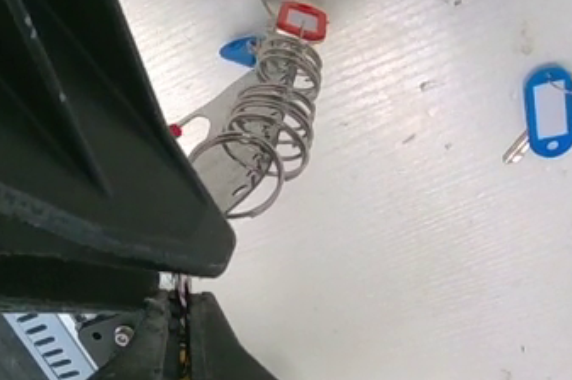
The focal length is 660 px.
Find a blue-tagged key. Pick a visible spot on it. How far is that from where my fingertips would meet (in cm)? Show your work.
Where the fingertips would meet: pixel (186, 300), depth ≈ 14.9 cm
Blue-tagged key: pixel (550, 90), depth ≈ 32.6 cm
Forward = object depth − fingertip depth = 32.6 − 14.9 = 17.7 cm
Right of the fingertips ≈ 17.9 cm
Down from the fingertips ≈ -8.3 cm
Distance = √(forward² + right² + down²) = √(17.7² + 17.9² + (-8.3)²) = 26.5 cm
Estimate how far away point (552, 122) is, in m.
0.333
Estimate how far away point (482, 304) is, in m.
0.390
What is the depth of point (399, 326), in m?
0.408
